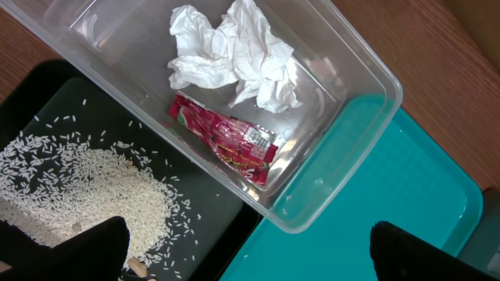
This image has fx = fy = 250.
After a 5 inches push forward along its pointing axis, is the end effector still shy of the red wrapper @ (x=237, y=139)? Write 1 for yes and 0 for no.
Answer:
1
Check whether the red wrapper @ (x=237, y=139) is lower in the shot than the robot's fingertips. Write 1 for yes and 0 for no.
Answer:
0.
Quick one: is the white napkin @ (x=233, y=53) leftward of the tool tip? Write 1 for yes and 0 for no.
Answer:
1
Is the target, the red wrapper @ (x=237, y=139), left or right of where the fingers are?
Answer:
Left for the red wrapper @ (x=237, y=139).
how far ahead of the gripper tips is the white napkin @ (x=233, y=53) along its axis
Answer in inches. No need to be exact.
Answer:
Estimated 8 inches.
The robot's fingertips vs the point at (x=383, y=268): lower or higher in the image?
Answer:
The robot's fingertips are higher in the image.
